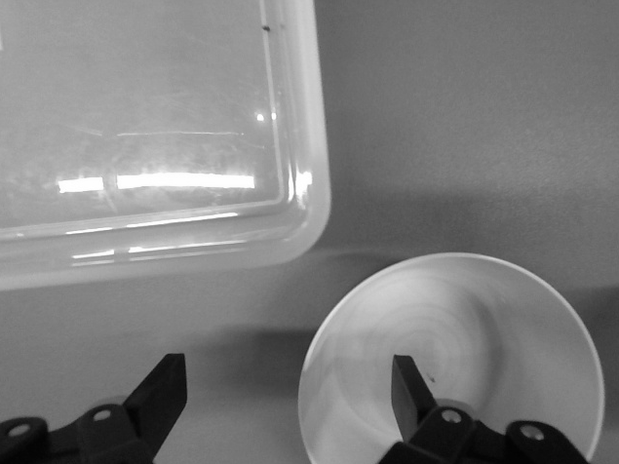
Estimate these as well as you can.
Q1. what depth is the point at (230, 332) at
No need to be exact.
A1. Around 188 millimetres

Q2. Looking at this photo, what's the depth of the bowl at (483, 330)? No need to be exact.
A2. Around 186 millimetres

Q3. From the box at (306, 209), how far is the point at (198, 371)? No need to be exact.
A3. Around 137 millimetres

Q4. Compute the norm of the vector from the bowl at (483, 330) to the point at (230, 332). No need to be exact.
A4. Around 126 millimetres

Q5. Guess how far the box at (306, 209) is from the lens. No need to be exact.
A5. Around 89 millimetres

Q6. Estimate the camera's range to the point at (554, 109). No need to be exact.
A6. Around 182 millimetres

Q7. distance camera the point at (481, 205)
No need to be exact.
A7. Around 185 millimetres

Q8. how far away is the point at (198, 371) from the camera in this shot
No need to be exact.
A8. Around 189 millimetres

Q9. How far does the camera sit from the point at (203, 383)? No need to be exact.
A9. Around 189 millimetres

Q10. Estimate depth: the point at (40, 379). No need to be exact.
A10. Around 188 millimetres

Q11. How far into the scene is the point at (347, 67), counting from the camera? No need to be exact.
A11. Around 181 millimetres

